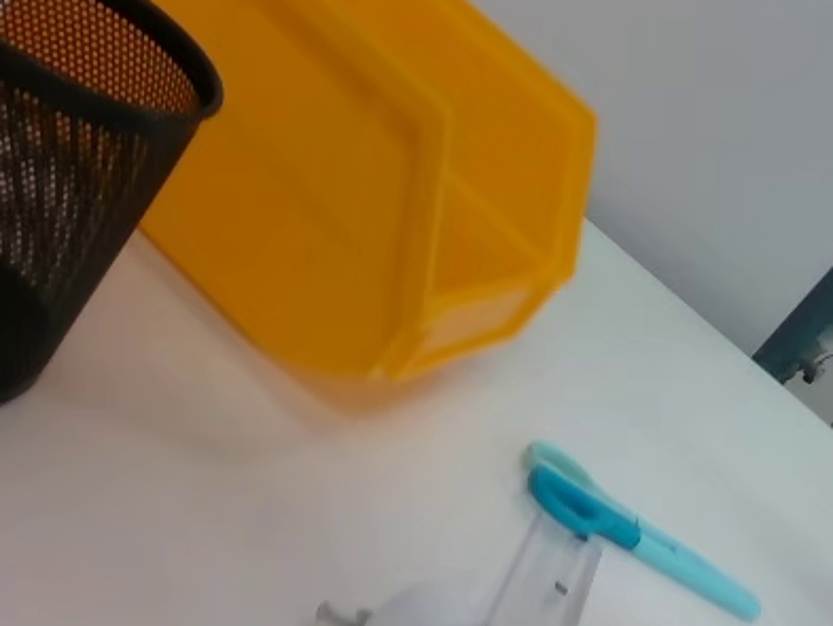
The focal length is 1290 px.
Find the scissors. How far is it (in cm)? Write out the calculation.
Location: (562, 484)
Opposite edges: (524, 459), (729, 613)
Span in the image = √((729 − 524)² + (613 − 459)²) = 256 px
Real span ≈ 10.8 cm
Depth = focal length × real span ÷ span in the image = 1290 × 10.8 ÷ 256 = 54.4 cm
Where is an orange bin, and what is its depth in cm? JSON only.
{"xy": [374, 209], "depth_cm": 43.4}
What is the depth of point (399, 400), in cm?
50.7
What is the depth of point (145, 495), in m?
0.374
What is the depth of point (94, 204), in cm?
33.3
